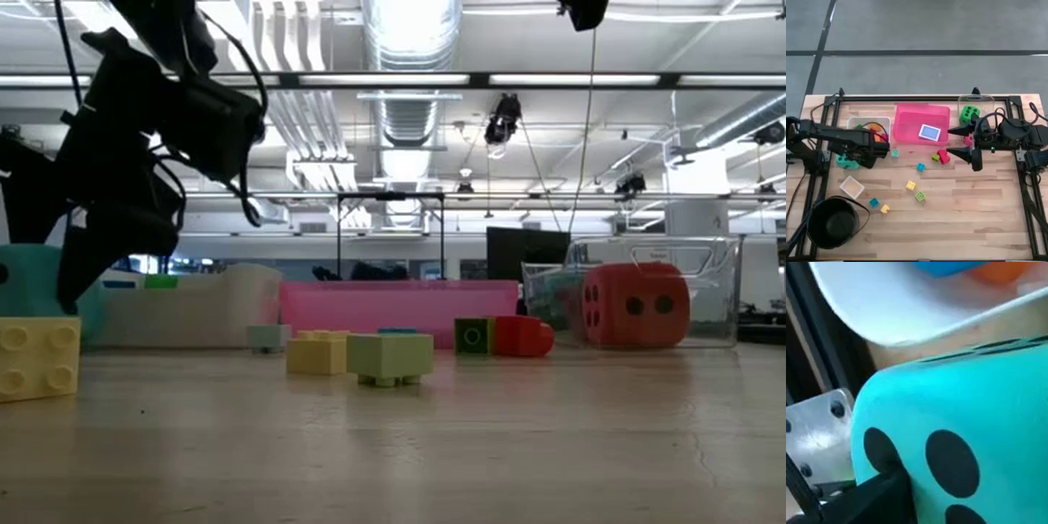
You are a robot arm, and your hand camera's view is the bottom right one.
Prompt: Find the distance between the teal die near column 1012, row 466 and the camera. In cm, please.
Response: roughly 7.4 cm

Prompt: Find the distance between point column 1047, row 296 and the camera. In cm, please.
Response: roughly 13.2 cm

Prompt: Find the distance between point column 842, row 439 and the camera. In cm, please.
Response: roughly 19.9 cm

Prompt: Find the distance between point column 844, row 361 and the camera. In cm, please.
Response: roughly 20.0 cm

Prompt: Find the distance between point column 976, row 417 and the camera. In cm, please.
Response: roughly 7.8 cm

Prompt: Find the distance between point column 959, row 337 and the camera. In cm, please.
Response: roughly 16.3 cm

